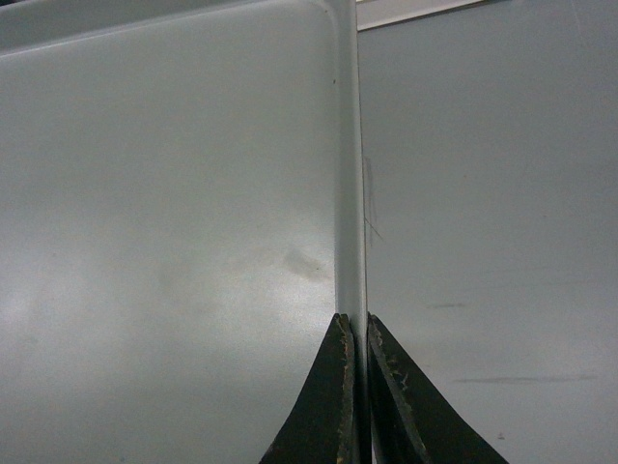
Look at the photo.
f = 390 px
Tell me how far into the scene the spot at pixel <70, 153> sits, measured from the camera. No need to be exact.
0.15 m
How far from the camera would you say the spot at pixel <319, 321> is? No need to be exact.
0.11 m
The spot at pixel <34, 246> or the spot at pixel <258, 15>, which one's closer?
The spot at pixel <34, 246>
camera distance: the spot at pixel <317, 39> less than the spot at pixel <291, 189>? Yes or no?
No
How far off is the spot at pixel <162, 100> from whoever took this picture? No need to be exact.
0.16 m
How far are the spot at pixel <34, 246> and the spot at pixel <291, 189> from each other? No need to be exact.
0.10 m
